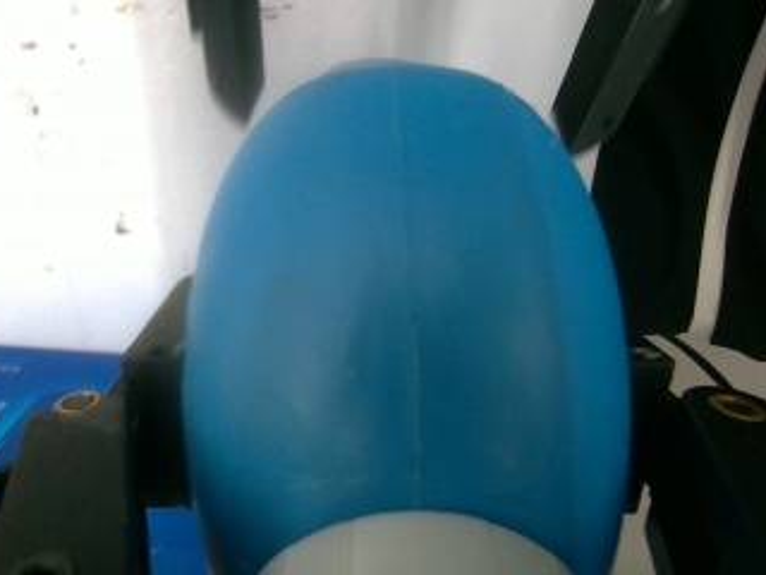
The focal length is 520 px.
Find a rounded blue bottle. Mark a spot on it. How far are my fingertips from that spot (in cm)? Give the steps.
Where the fingertips would meet: at (368, 317), depth ≈ 11.2 cm
Rounded blue bottle: at (405, 324), depth ≈ 6.3 cm
Ahead = object depth − fingertip depth = 6.3 − 11.2 = -4.9 cm
Right of the fingertips ≈ 0.0 cm
Down from the fingertips ≈ -0.2 cm
Distance = √(ahead² + right² + down²) = √((-4.9)² + 0.0² + (-0.2)²) = 4.9 cm
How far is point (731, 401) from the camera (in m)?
0.072
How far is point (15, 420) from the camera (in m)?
0.274
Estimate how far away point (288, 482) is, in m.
0.062
